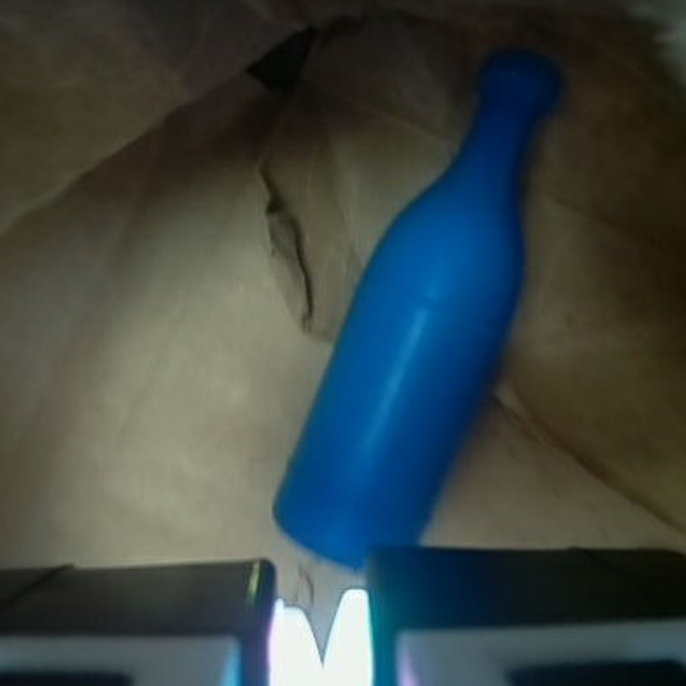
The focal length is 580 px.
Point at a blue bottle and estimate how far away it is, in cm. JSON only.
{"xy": [424, 336], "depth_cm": 11.0}
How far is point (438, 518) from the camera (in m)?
0.144
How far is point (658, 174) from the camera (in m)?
0.129
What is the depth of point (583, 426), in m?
0.138
